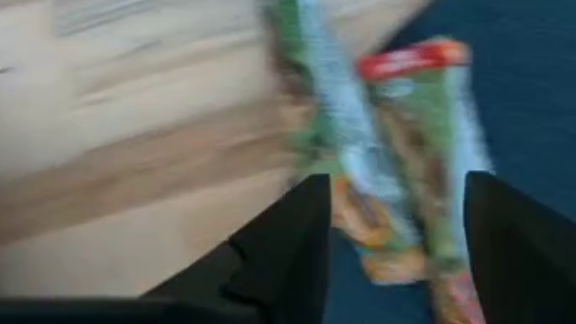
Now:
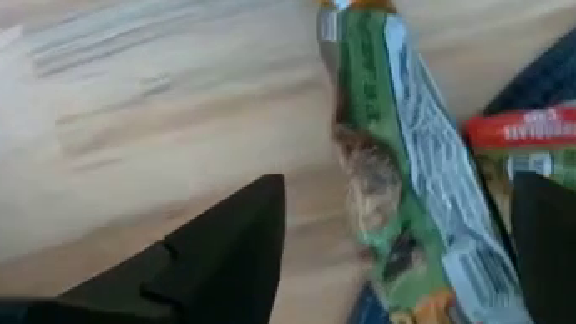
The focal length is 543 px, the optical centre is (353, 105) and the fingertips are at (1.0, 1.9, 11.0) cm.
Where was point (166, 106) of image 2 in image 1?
[153, 57]
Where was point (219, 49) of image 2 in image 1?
[191, 17]
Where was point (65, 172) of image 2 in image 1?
[74, 108]
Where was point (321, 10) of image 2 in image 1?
out of view
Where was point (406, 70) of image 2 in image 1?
[318, 19]
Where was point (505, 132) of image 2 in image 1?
[381, 66]
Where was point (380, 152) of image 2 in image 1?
[301, 71]
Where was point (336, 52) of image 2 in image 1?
[272, 10]
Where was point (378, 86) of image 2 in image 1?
[299, 29]
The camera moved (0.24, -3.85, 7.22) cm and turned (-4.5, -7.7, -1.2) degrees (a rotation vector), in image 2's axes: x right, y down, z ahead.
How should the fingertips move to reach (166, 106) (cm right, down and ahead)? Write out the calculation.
Same point in image 1: (153, 57)
Lens distortion: small
Without the rotation = (153, 57) rotated by (4.5, 7.7, 1.2) degrees = (232, 13)
Shift in y = 13 - 106 = -93 px
Pixels from centre = 13 - 105 = -92 px
Depth = (focal length * move down - pixels from centre * move ahead) / shift = (543 * (-3.85) - (-92) * 7.22) / (-93) = (-2090.55 - (-664.24)) / (-93) = -1426.31 / (-93) = 15.3 cm
Right of the camera = (x - centre x) * depth / focal length = (166 - 353) * 15.3 / 543 = -5.3 cm
Down from the camera = (y - centre y) * depth / focal length = (106 - 105) * 15.3 / 543 = 0.0 cm
From the fingertips = (right, down, depth) - fingertips = (-5.3, 0.0, 15.3) - (1.0, 1.9, 11.0) = (-6.3, -1.9, 4.3) cm
Between the fingers? no
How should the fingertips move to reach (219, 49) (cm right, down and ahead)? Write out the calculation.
Same point in image 1: (191, 17)
Lens distortion: small
Without the rotation = (191, 17) rotated by (4.5, 7.7, 1.2) degrees = (268, -27)
Shift in y = -27 - 49 = -76 px
Pixels from centre = -27 - 105 = -132 px
Depth = (focal length * move down - pixels from centre * move ahead) / shift = (543 * (-3.85) - (-132) * 7.22) / (-76) = (-2090.55 - (-953.04)) / (-76) = -1137.51 / (-76) = 15.0 cm
Right of the camera = (x - centre x) * depth / focal length = (219 - 353) * 15.0 / 543 = -3.7 cm
Down from the camera = (y - centre y) * depth / focal length = (49 - 105) * 15.0 / 543 = -1.5 cm
From the fingertips = (right, down, depth) - fingertips = (-3.7, -1.5, 15.0) - (1.0, 1.9, 11.0) = (-4.7, -3.4, 4.0) cm
Between the fingers? no
